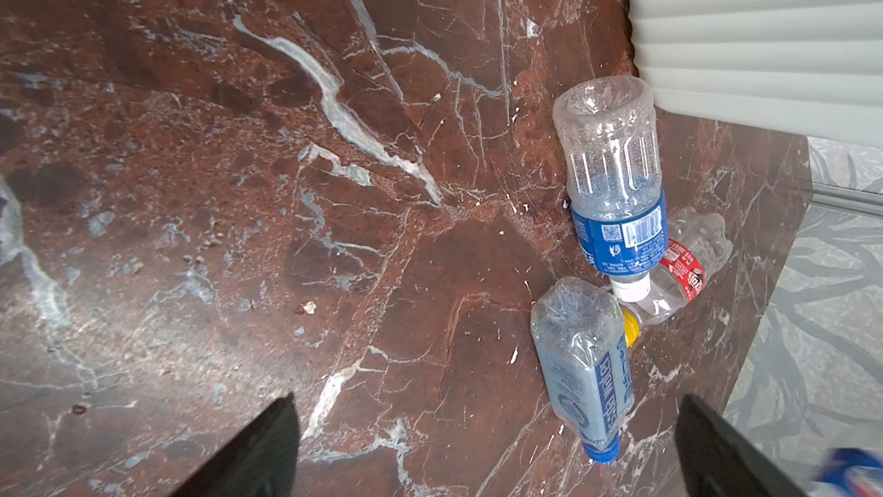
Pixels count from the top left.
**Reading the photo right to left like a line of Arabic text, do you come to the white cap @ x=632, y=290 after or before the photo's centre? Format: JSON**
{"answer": "before"}

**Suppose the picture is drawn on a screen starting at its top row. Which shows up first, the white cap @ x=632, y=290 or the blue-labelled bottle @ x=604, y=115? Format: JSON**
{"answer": "the blue-labelled bottle"}

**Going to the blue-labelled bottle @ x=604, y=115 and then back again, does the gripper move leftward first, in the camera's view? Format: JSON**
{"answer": "no"}

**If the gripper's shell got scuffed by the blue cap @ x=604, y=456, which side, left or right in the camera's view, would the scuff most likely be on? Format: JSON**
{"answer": "right"}

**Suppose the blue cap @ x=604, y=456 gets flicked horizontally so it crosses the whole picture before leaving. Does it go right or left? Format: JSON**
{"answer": "left"}

